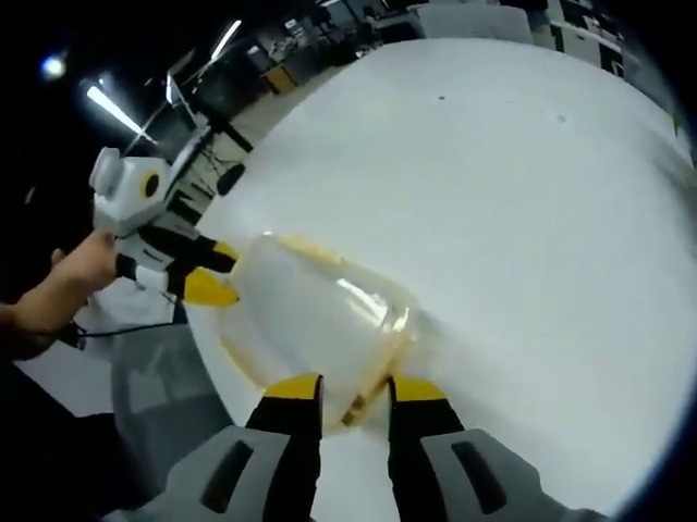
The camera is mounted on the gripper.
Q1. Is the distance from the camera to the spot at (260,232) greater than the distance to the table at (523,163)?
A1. yes

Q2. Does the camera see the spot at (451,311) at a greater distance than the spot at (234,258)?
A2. no

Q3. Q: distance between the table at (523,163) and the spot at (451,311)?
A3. 196 millimetres

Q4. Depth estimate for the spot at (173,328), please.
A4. 349 millimetres

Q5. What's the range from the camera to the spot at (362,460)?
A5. 155 millimetres

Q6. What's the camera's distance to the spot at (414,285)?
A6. 204 millimetres

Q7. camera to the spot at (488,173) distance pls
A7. 209 millimetres

